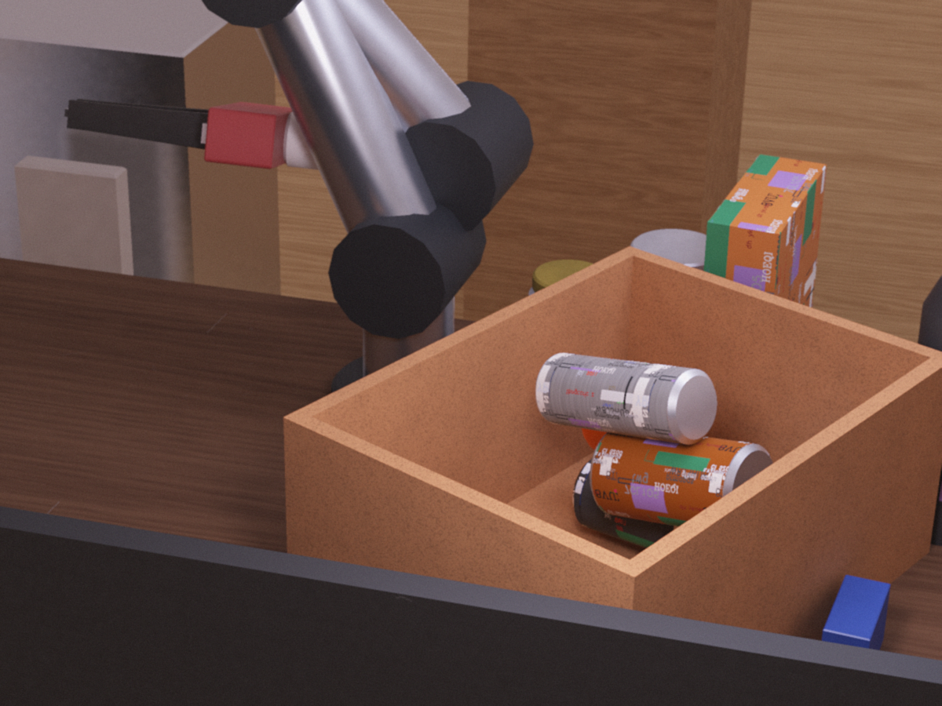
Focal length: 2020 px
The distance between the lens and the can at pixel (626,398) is 1.41 m.
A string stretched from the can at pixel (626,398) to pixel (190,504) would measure 0.40 m.
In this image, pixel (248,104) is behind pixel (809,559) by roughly 0.34 m.
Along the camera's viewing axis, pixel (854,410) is 1.41 m out.
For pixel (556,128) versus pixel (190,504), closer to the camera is pixel (190,504).
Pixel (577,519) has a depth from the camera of 1.60 m.
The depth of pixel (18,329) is 1.89 m.
